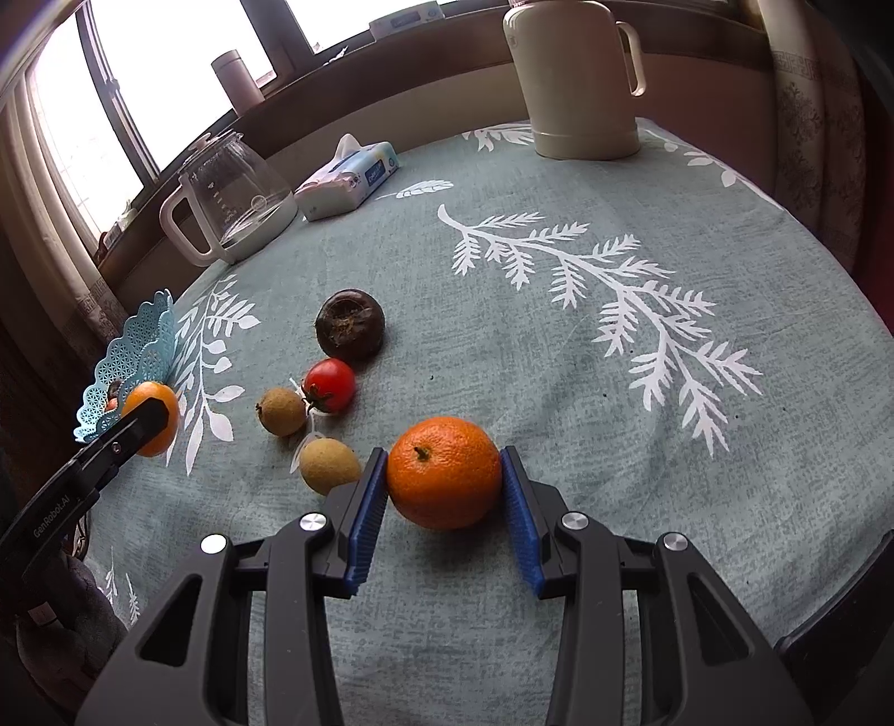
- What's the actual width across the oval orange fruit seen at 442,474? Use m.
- 0.037m.
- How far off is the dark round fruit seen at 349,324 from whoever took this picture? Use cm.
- 18.6cm.
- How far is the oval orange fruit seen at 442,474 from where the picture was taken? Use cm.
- 10.0cm.
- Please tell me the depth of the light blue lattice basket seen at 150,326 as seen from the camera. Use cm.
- 33.4cm.
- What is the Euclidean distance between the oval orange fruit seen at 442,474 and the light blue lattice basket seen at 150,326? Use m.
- 0.466m.
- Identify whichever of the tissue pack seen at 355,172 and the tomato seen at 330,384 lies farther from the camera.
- The tissue pack.
